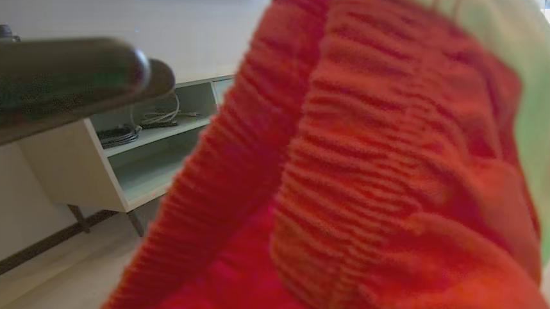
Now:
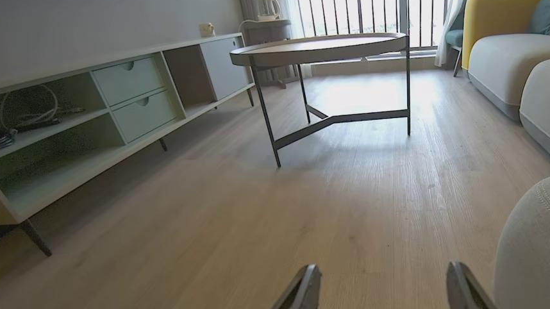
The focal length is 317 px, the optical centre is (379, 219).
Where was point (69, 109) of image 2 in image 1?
[187, 113]
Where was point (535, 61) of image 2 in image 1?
out of view
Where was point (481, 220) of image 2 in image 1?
out of view
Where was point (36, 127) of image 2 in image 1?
[158, 126]
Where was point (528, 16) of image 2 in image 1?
out of view
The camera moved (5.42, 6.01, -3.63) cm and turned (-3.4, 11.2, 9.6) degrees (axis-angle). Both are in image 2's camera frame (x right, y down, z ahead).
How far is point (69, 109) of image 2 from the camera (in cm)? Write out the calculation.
Match in image 1: (187, 113)
Lens distortion: too large to triangulate
Depth by eye ~ 120.2 cm
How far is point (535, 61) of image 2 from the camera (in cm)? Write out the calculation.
Match in image 1: out of view, so can't triangulate
Depth by eye ~ 148.9 cm
